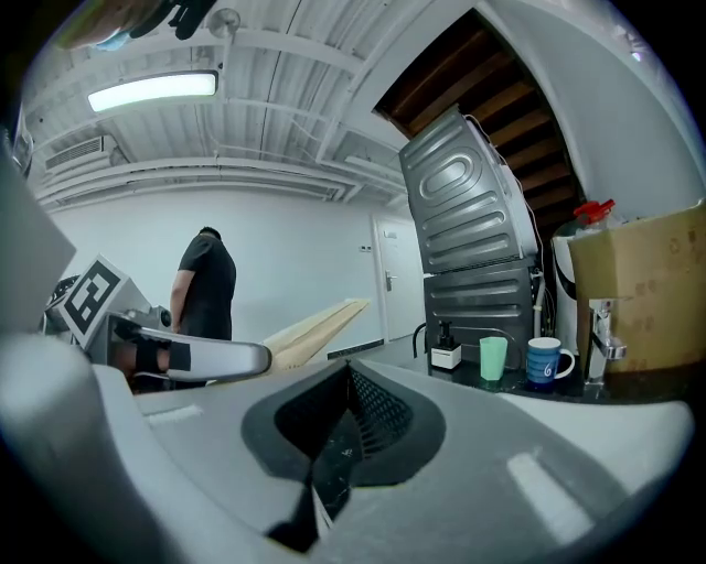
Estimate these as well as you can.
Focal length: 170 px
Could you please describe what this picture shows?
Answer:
A wide fisheye view past a pale gripper shows a person standing in a white-walled room, with stacked grey metal appliances, cups, a tap and a cardboard box on the right.
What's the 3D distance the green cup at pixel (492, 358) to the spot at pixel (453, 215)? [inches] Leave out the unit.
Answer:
24.6
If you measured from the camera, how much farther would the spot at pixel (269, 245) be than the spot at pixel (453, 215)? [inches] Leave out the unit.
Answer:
46.2
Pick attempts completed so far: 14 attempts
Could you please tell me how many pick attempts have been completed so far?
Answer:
So far, 14 attempts have been completed.
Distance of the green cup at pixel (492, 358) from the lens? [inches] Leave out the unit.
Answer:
11.2
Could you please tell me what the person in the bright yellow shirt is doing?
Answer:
The person's shirt is actually black, and they are standing facing away from the camera.
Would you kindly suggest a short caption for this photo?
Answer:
Fisheye view of a room from a gripper
